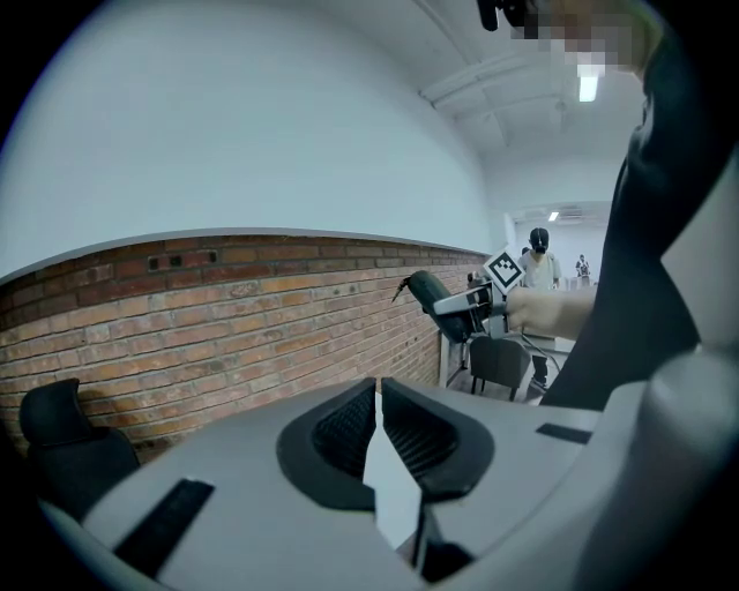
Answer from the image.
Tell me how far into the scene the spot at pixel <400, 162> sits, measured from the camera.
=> 0.788 meters
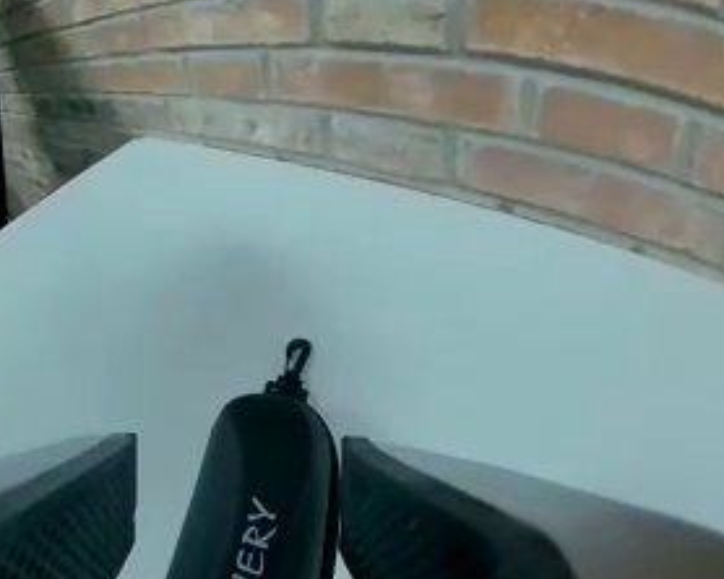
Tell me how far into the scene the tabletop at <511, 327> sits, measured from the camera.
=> 0.286 meters
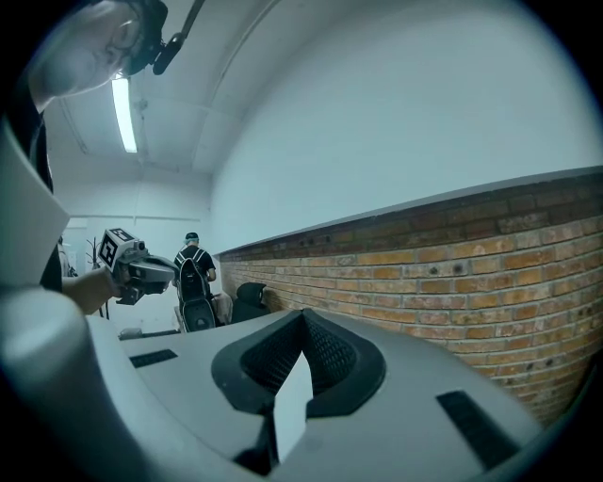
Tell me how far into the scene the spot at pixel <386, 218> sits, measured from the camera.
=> 0.521 meters
